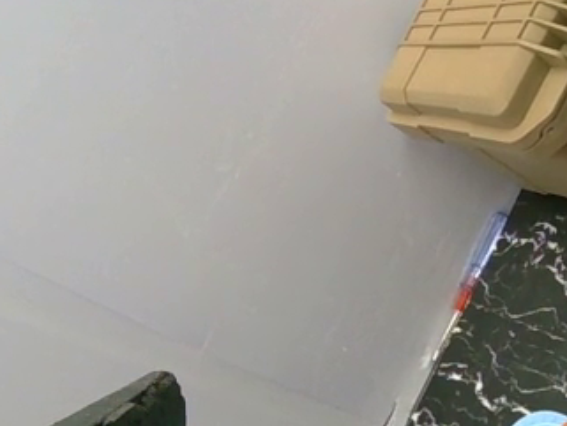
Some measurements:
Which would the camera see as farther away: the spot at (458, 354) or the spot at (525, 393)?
The spot at (458, 354).

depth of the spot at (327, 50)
Around 77.2 centimeters.

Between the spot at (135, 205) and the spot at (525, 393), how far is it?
Around 40.2 centimeters.

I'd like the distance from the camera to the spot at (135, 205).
Around 73.0 centimeters.

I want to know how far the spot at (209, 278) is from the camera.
Around 75.7 centimeters.

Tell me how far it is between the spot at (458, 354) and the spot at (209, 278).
Around 27.3 centimeters.

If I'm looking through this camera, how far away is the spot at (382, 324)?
Around 82.4 centimeters.

